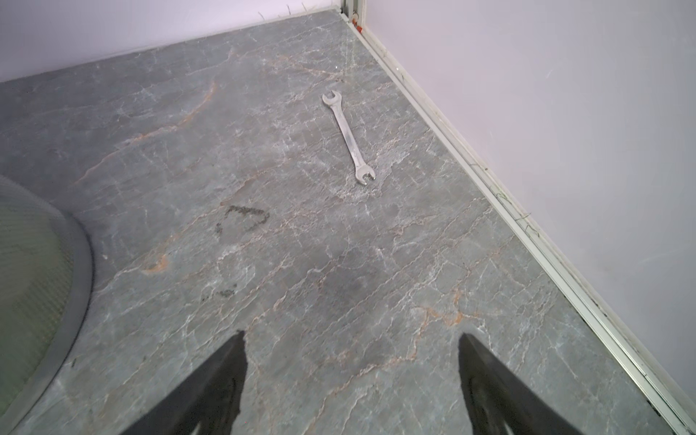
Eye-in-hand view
Prompt: I'd like the distance from the camera to the steel wrench at x=348, y=137.
Response: 28.4 centimetres

Prompt: Depth check: is the surface at x=559, y=79 in front of the surface at x=564, y=233 from the camera's point of view?
Response: yep

Prompt: How far is the surface at x=152, y=404 from me, looking through this camera?
Response: 17.0 centimetres

Prompt: Tell me how far it is between the steel wrench at x=348, y=137 and the surface at x=572, y=271.
Response: 28.7 centimetres

Prompt: I want to know how far the surface at x=572, y=271 is from the camera.
Response: 27.1 centimetres

Prompt: the depth at the surface at x=460, y=255?
Response: 23.0 centimetres

